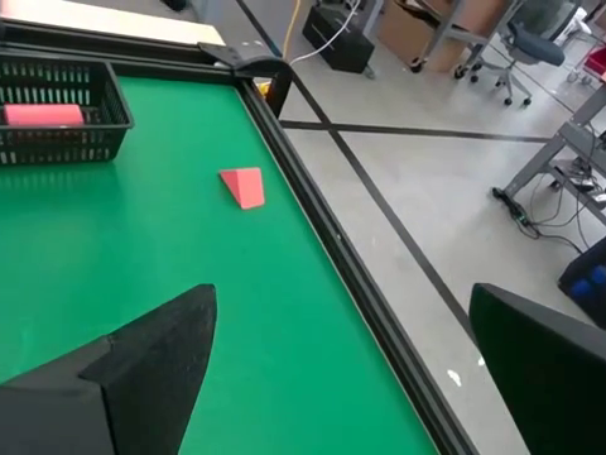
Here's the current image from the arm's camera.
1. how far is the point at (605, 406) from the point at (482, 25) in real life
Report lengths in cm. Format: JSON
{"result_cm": 408.8}
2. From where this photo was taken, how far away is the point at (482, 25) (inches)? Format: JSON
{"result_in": 136.2}
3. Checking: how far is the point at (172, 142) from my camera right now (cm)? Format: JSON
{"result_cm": 46.1}
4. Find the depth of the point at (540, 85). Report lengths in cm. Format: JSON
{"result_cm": 459.0}
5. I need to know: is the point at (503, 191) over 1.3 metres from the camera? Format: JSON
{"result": true}
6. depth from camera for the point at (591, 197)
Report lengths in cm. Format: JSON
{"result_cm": 240.4}
